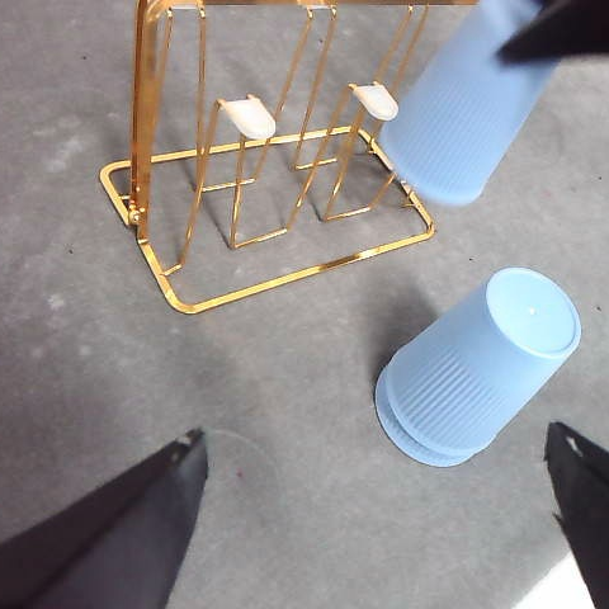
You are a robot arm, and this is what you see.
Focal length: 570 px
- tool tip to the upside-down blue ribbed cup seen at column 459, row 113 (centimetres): 17
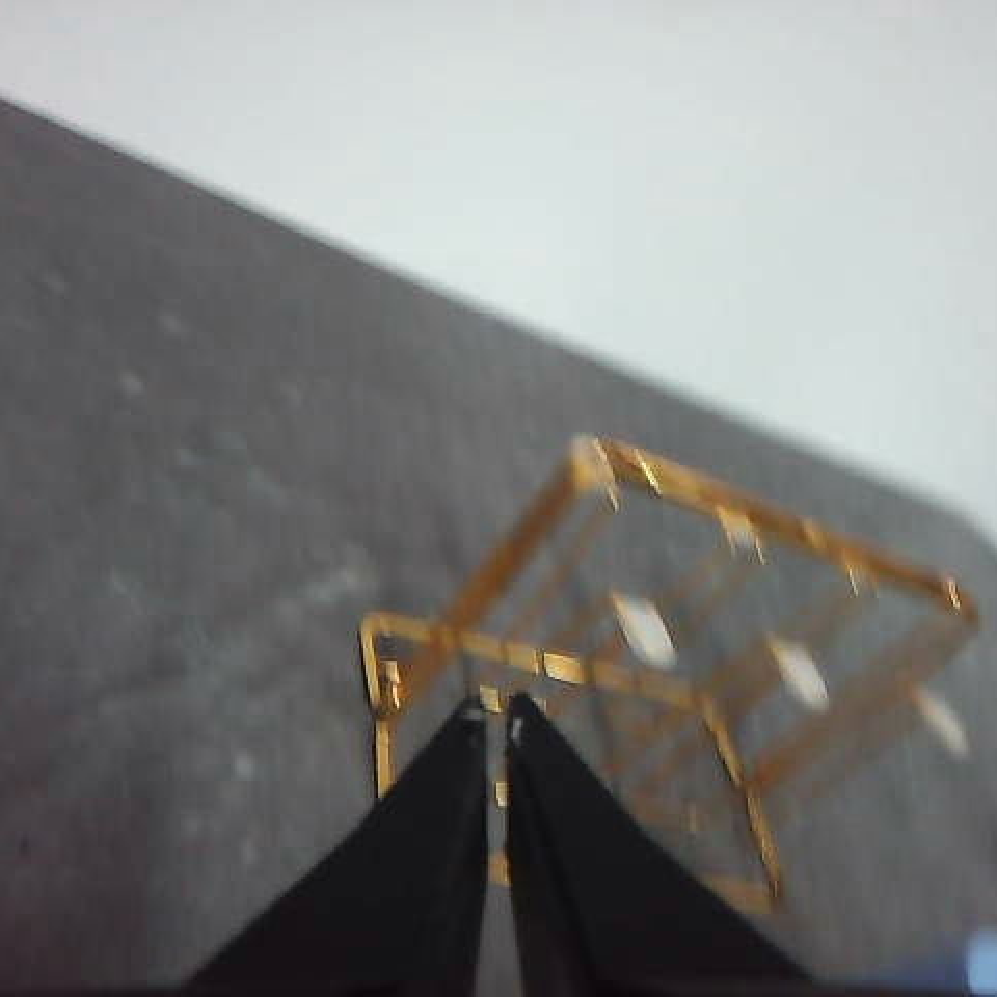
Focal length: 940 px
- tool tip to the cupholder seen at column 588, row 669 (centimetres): 43
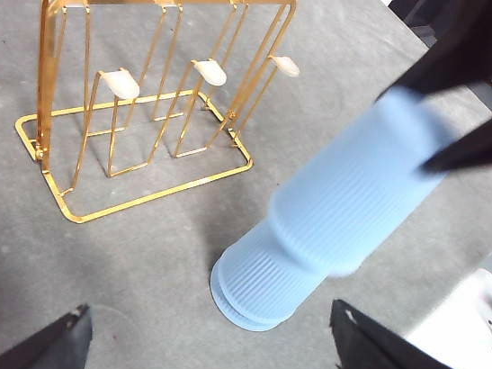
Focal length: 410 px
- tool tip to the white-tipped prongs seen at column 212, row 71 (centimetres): 25
